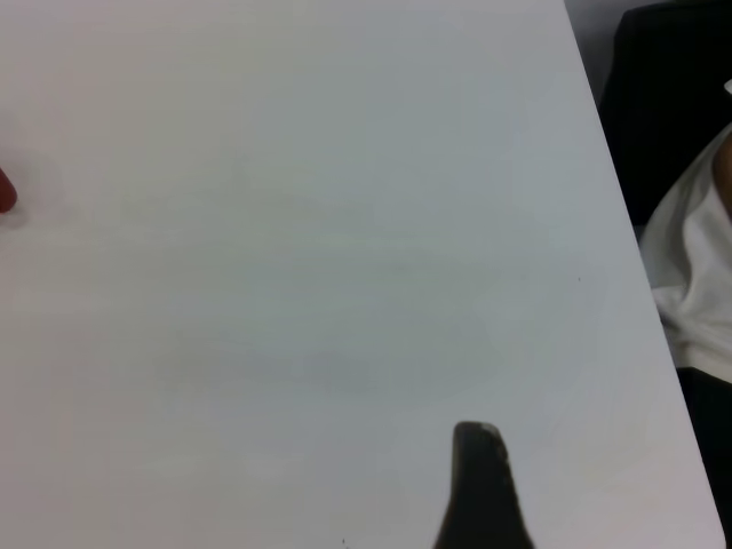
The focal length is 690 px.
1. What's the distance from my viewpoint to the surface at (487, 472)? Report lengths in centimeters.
10.5 centimeters
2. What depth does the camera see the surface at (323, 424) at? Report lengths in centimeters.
47.4 centimeters
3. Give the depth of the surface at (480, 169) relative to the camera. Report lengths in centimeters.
59.6 centimeters
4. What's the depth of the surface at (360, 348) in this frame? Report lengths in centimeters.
50.5 centimeters
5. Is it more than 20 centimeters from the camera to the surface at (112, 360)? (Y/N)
Y
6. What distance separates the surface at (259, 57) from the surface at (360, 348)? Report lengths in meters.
0.304 meters
